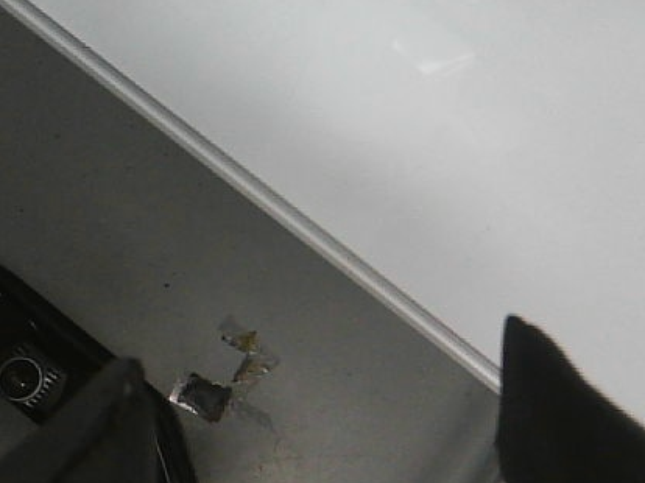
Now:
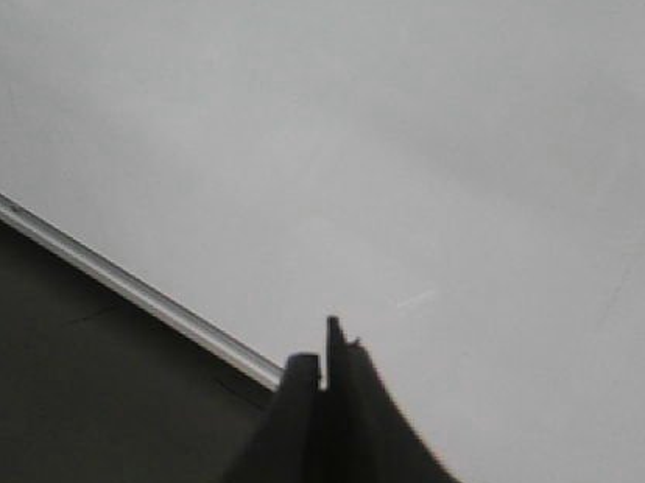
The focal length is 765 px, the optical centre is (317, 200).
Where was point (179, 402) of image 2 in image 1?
hidden
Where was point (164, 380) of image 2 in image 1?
hidden
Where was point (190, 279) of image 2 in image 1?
[195, 96]
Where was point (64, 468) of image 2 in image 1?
[81, 187]
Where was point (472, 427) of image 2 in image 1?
[484, 293]
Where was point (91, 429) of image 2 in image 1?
[106, 153]
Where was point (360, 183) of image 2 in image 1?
[400, 29]
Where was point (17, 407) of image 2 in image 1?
[32, 124]
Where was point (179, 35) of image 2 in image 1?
out of view
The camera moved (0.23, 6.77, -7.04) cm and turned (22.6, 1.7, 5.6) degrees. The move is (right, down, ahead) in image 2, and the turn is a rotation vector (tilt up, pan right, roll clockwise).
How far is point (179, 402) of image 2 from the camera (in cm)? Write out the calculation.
Same point in image 1: hidden, so can't triangulate
Estimated depth ≈ 118.4 cm
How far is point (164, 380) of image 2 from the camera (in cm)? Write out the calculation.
Same point in image 1: hidden, so can't triangulate
Estimated depth ≈ 119.9 cm
